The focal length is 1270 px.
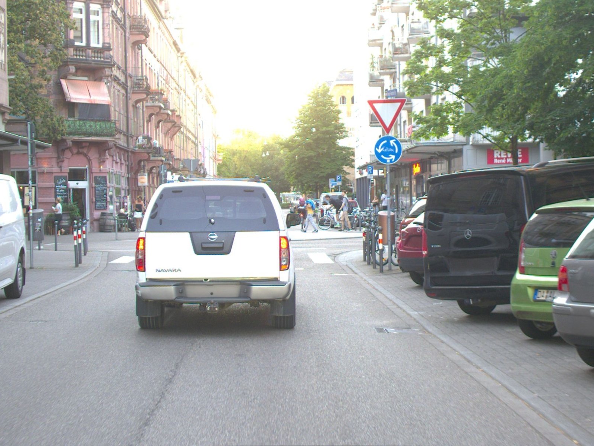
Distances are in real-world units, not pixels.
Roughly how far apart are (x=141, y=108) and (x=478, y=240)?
197 feet

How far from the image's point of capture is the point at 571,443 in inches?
322

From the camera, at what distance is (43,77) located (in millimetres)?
55269

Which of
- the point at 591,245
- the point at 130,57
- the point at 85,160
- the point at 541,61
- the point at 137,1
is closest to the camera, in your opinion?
the point at 591,245

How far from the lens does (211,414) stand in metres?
9.22

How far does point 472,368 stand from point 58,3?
4472 cm

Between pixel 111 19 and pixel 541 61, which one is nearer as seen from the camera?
pixel 541 61

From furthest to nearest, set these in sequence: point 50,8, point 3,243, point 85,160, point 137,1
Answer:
point 137,1 > point 85,160 > point 50,8 > point 3,243

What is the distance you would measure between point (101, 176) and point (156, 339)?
158 feet

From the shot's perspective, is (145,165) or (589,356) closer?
(589,356)

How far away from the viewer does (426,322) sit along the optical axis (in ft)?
53.9

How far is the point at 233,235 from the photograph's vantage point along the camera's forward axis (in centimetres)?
1391

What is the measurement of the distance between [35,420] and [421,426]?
2.69 meters

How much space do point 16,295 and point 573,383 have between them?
39.4ft

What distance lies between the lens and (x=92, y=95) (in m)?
59.9

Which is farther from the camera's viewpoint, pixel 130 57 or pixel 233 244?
pixel 130 57

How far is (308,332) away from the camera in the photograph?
15.0 m

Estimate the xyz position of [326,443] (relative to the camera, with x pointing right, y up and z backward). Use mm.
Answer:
(187, -1388, -8068)

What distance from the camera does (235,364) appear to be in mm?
11992

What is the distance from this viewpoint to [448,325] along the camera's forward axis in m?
15.8

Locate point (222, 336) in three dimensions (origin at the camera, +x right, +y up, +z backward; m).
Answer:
(-0.85, -1.29, -14.67)

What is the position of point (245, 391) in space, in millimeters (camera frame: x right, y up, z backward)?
(-415, -1349, -10256)

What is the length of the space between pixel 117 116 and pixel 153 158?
14.0m
